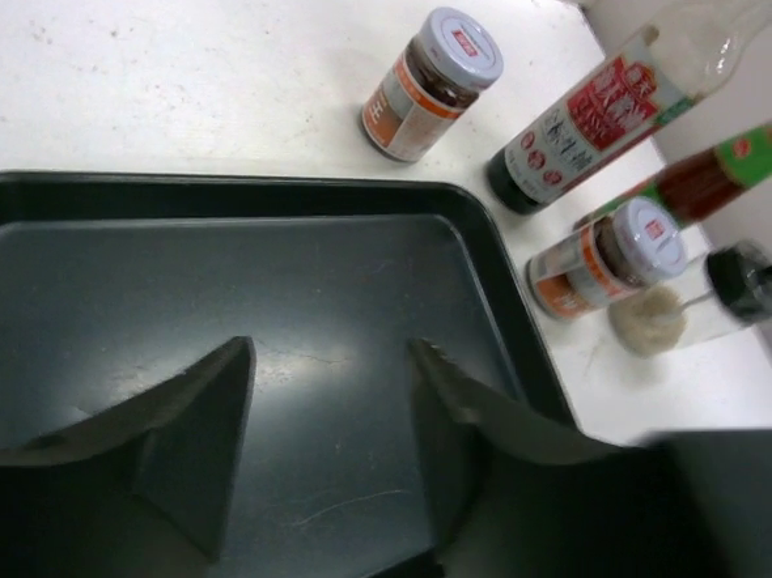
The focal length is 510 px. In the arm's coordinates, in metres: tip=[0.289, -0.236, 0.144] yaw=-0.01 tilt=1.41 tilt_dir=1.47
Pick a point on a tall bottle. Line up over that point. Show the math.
Tall bottle: at (683, 55)
Going straight down, the gripper lands at: (208, 439)
Error right in the image ≈ 0.219 m
Error up in the image ≈ 0.221 m
Image right, in the arm's axes = (cos(yaw), sin(yaw)) = (cos(-0.01), sin(-0.01)) = (1.000, -0.010)
Image up, in the arm's axes = (-sin(yaw), cos(yaw)) = (0.010, 1.000)
Move = error right × image right + error up × image up = 0.219 × (1.000, -0.010) + 0.221 × (0.010, 1.000) = (0.221, 0.219) m
Goal = tip + move = (0.289, -0.236) + (0.221, 0.219) = (0.510, -0.017) m
Length of the move = √(0.221² + 0.219²) = 0.311 m
Lined up before moving (within 0.02 m)? 0.311 ≥ 0.02, so no
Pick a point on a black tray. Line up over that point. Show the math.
Black tray: at (84, 285)
Going straight down, the gripper lands at: (208, 439)
Error right in the image ≈ -0.072 m
Error up in the image ≈ 0.067 m
Image right, in the arm's axes = (cos(yaw), sin(yaw)) = (cos(-0.01), sin(-0.01)) = (1.000, -0.010)
Image up, in the arm's axes = (-sin(yaw), cos(yaw)) = (0.010, 1.000)
Move = error right × image right + error up × image up = -0.072 × (1.000, -0.010) + 0.067 × (0.010, 1.000) = (-0.071, 0.068) m
Goal = tip + move = (0.289, -0.236) + (-0.071, 0.068) = (0.218, -0.168) m
Length of the move = √((-0.071)² + 0.068²) = 0.098 m
Lined up before moving (within 0.02 m)? 0.098 ≥ 0.02, so no
